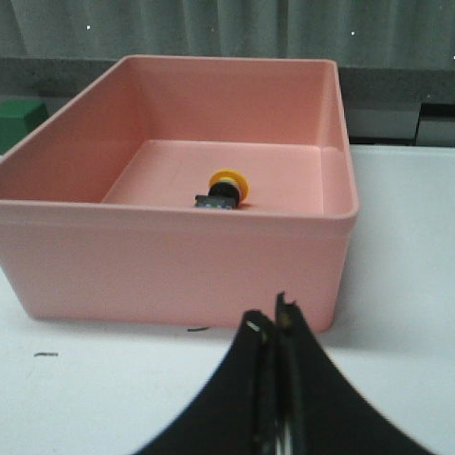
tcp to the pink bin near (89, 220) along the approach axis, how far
15.7 centimetres
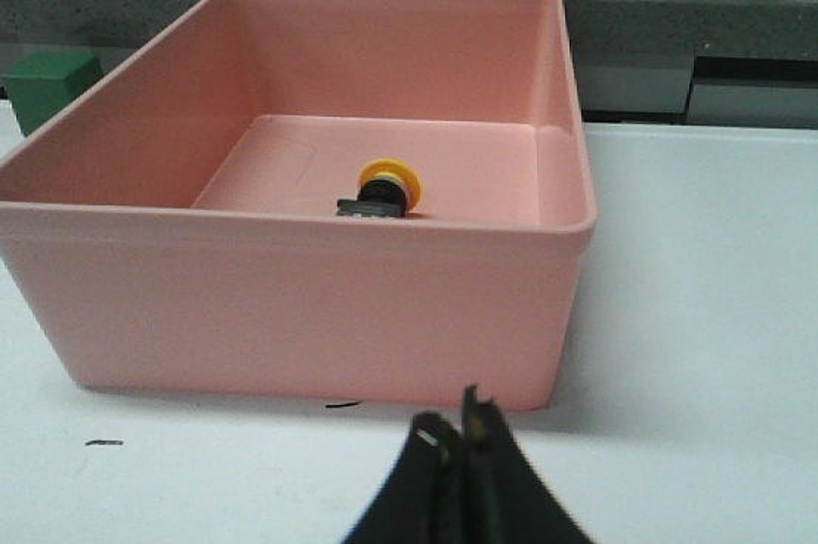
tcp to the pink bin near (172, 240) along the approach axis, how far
15.7 centimetres
